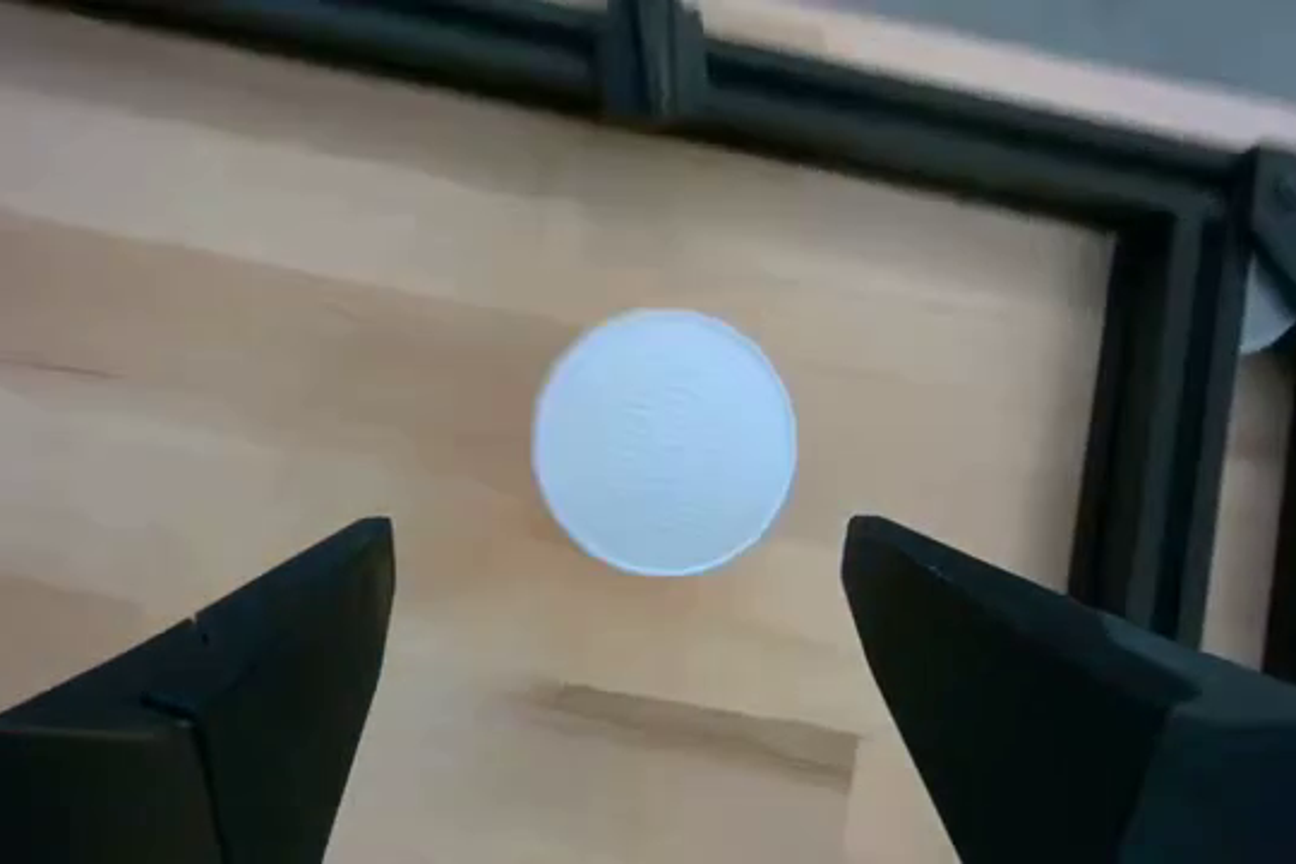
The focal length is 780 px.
Before I do anything, I need to know how wide the bottle is. -> 47 mm
Say the depth of the bottle. -> 139 mm
